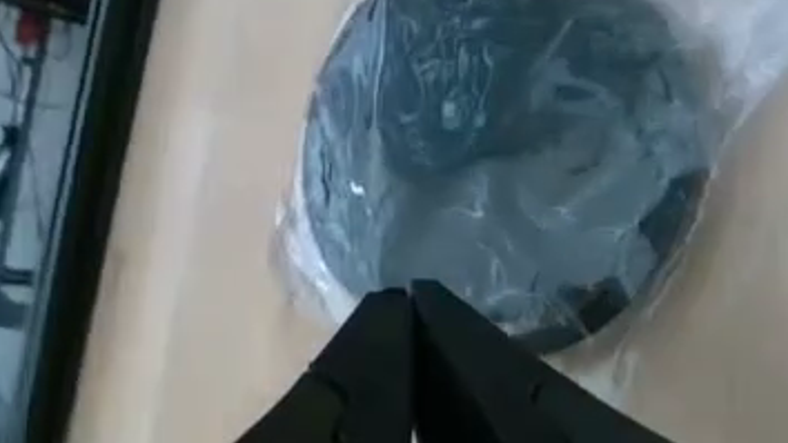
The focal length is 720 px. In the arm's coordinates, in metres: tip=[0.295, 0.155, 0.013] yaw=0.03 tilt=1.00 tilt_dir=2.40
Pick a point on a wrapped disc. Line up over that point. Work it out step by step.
Wrapped disc: pixel (521, 136)
Going straight down, the gripper lands at: (512, 317)
Error right in the picture ≈ 0.016 m
Error up in the picture ≈ 0.026 m
Picture right, in the arm's axes = (cos(yaw), sin(yaw)) = (cos(0.03), sin(0.03)) = (1.000, 0.030)
Picture up, in the arm's axes = (-sin(yaw), cos(yaw)) = (-0.030, 1.000)
Move = error right × picture right + error up × picture up = 0.016 × (1.000, 0.030) + 0.026 × (-0.030, 1.000) = (0.015, 0.026) m
Goal = tip + move = (0.295, 0.155) + (0.015, 0.026) = (0.310, 0.181) m
Length of the move = √(0.015² + 0.026²) = 0.030 m
Lined up before the move (within 0.02 m)? 0.030 ≥ 0.02, so no
